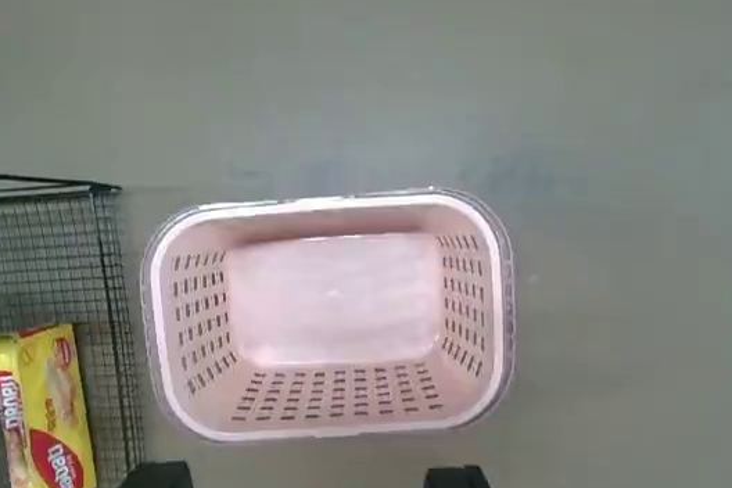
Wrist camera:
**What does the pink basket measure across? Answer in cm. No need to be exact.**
20 cm

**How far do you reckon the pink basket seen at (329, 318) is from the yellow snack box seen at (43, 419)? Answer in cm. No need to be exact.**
32 cm

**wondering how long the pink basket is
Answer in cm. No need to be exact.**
30 cm

